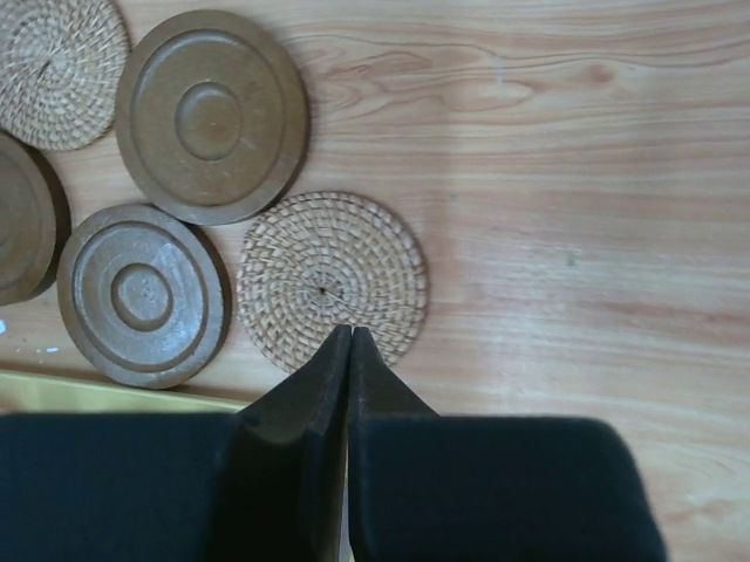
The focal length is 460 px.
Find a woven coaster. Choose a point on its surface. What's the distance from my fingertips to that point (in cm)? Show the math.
Where the fingertips would meet: pixel (351, 338), depth: about 14.9 cm
Woven coaster: pixel (329, 260), depth: about 24.8 cm
Ahead = object depth - fingertip depth = 24.8 - 14.9 = 9.9 cm
Right of the fingertips: about -1.6 cm
Down from the fingertips: about -2.9 cm
Straight-line distance = sqrt(ahead^2 + right^2 + down^2) = sqrt(9.9^2 + (-1.6)^2 + (-2.9)^2) = 10.4 cm
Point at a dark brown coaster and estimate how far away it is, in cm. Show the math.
Location: (35, 216)
Edge pixels: (35, 152), (35, 295)
Size in pixels = 295 - 152 = 143 px
True size: about 8.6 cm
Depth = focal length * true size / size in pixels = 460 * 8.6 / 143 = 27.7 cm
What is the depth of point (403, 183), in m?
0.235
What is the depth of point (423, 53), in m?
0.223
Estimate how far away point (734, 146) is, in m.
0.205
